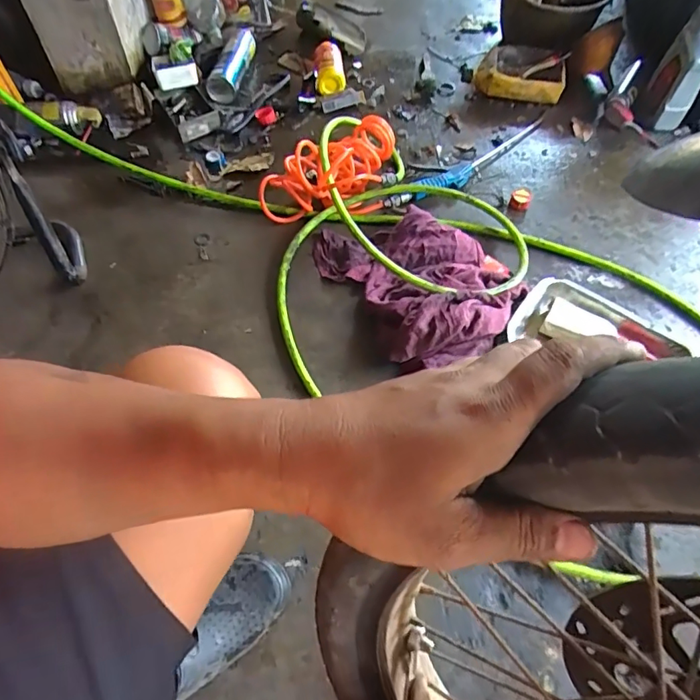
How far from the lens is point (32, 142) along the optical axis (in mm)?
1079

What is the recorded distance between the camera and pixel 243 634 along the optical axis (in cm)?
55.6

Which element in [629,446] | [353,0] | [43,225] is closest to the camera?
[629,446]

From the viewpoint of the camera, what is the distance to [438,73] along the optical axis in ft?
4.27

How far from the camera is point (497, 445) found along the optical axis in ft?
0.63

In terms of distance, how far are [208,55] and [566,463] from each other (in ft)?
4.51

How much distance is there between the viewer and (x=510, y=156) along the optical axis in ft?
3.56

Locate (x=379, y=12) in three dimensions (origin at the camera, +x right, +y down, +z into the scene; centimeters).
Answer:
(8.4, -96.4, 144.3)

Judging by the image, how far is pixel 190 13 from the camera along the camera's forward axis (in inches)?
49.23

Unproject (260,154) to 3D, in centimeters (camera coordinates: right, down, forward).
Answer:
(-19.3, -42.0, 107.8)

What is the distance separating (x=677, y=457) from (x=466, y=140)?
3.513 feet

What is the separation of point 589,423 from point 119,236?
3.161ft

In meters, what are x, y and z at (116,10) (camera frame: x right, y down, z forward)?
(-0.465, -0.676, 0.992)

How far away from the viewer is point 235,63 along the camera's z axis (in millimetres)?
1212

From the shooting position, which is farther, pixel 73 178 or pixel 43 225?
pixel 73 178

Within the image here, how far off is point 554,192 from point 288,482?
102.3 centimetres

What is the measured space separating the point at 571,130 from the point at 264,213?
0.74 meters

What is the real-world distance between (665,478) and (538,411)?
0.148 ft

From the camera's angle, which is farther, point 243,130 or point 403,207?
point 243,130

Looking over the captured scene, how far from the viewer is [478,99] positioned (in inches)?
47.34

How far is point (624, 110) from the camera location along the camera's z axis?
1136mm

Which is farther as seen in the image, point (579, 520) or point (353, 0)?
point (353, 0)

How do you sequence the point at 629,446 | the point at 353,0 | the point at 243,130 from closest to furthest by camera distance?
the point at 629,446, the point at 243,130, the point at 353,0
